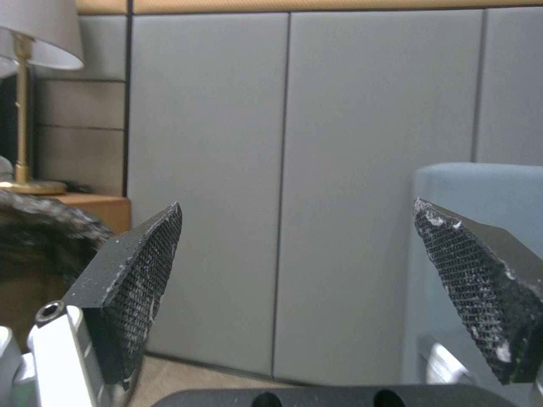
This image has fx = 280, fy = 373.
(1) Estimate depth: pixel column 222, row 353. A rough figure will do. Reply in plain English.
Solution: About 1.02 metres from the camera.
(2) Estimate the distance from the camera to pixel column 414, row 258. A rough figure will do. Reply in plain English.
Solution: I'd say 0.73 metres.
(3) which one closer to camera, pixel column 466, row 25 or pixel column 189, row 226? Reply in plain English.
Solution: Pixel column 466, row 25 is closer.
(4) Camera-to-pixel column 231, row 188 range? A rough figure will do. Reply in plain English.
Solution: Roughly 0.94 metres.
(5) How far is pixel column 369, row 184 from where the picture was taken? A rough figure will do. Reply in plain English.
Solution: Roughly 0.85 metres.
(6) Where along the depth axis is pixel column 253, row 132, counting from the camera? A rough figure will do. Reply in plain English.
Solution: About 0.90 metres.
